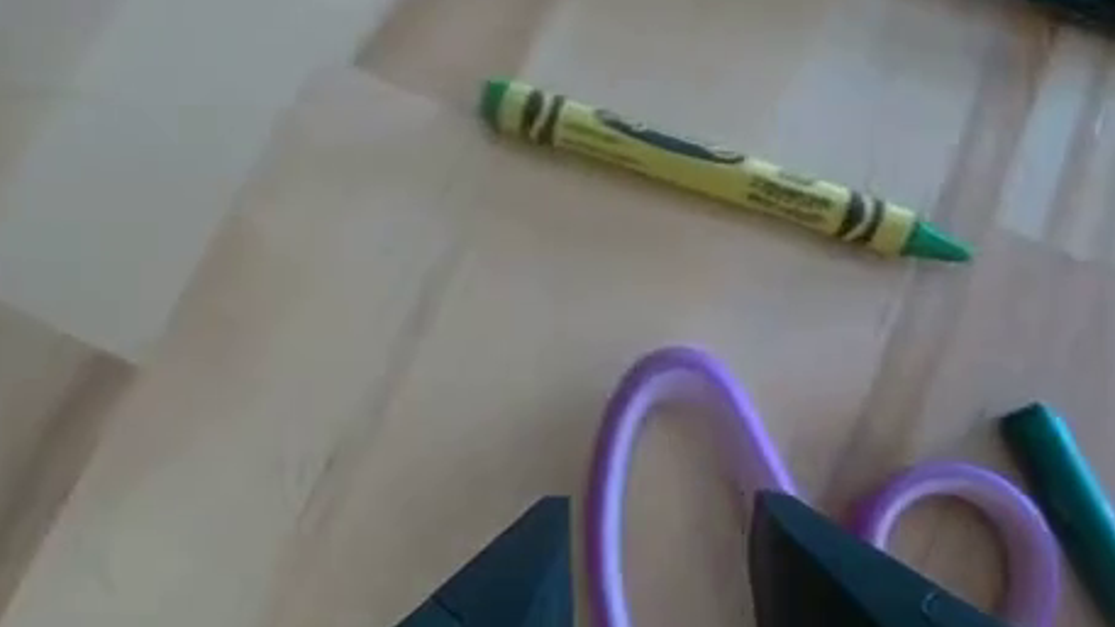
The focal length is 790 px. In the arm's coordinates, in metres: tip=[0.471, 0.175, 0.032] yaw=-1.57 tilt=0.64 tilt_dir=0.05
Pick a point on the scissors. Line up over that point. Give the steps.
Scissors: pixel (703, 562)
Going straight down, the gripper lands at: (649, 547)
Gap right in the picture ≈ 0.009 m
Gap up in the picture ≈ -0.003 m
Picture right, in the arm's axes = (cos(yaw), sin(yaw)) = (cos(-1.57), sin(-1.57)) = (0.001, -1.000)
Picture up, in the arm's axes = (-sin(yaw), cos(yaw)) = (1.000, 0.001)
Move = gap right × picture right + gap up × picture up = 0.009 × (0.001, -1.000) + (-0.003) × (1.000, 0.001) = (-0.003, -0.009) m
New position = tip + move = (0.471, 0.175) + (-0.003, -0.009) = (0.468, 0.166) m
Distance to move = √((-0.003)² + (-0.009)²) = 0.009 m
Lined up to begin with (within 0.02 m)? 0.009 < 0.02, so yes
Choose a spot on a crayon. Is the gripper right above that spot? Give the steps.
Crayon: pixel (728, 174)
Going straight down, the gripper lands at: (649, 547)
Gap right in the picture ≈ 0.015 m
Gap up in the picture ≈ 0.064 m
Picture right, in the arm's axes = (cos(yaw), sin(yaw)) = (cos(-1.57), sin(-1.57)) = (0.001, -1.000)
Picture up, in the arm's axes = (-sin(yaw), cos(yaw)) = (1.000, 0.001)
Move = gap right × picture right + gap up × picture up = 0.015 × (0.001, -1.000) + 0.064 × (1.000, 0.001) = (0.064, -0.015) m
New position = tip + move = (0.471, 0.175) + (0.064, -0.015) = (0.535, 0.160) m
Distance to move = √(0.064² + (-0.015)²) = 0.066 m
Lined up (within 0.02 m)? 0.066 ≥ 0.02, so no
